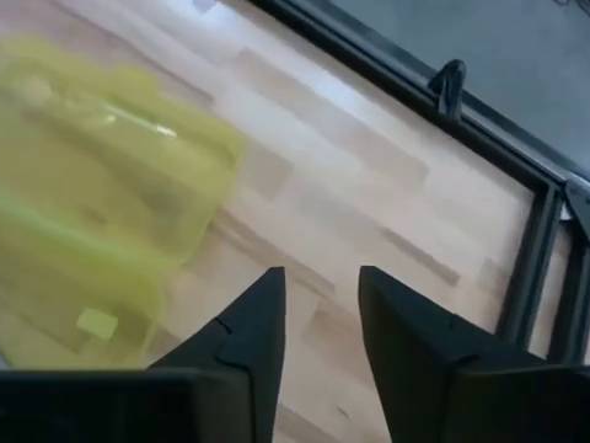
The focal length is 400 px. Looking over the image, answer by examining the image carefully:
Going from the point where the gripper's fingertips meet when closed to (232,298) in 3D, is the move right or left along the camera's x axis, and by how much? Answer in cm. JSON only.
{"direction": "left", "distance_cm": 5.9}

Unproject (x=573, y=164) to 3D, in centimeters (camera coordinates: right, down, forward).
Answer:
(138.8, -28.5, 198.0)

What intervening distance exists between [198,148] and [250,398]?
317mm

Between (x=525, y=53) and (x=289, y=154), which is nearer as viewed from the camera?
(x=289, y=154)

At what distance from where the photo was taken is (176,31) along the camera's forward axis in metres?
0.392

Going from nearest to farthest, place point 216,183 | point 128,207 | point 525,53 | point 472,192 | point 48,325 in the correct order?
point 48,325 < point 128,207 < point 216,183 < point 472,192 < point 525,53

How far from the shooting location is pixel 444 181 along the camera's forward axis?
0.410 m

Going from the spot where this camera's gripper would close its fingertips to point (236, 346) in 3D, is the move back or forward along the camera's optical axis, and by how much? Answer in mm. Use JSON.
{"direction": "back", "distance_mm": 45}

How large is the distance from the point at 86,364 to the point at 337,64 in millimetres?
363

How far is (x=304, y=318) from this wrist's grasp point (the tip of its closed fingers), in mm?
218

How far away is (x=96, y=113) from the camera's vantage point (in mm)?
338

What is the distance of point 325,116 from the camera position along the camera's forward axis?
40.1cm

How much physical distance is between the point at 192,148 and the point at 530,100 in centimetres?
224.9

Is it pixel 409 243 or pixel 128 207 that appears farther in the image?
pixel 409 243

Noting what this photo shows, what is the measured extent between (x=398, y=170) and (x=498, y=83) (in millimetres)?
2037

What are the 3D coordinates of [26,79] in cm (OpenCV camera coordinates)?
(-22.6, -12.0, 33.4)

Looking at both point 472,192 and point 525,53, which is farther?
point 525,53

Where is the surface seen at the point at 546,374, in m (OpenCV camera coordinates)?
(0.025, 0.015, 0.040)

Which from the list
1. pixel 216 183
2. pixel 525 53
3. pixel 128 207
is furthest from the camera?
pixel 525 53

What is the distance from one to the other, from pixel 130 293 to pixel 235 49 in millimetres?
259

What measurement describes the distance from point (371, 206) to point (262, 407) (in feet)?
1.053

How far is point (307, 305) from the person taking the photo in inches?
12.77

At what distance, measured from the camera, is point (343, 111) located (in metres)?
0.409

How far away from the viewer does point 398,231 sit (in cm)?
37.3

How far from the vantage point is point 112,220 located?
308 mm

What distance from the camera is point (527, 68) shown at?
2167mm

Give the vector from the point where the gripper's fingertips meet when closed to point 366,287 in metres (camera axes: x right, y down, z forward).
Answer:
(0.007, -0.002, -0.010)
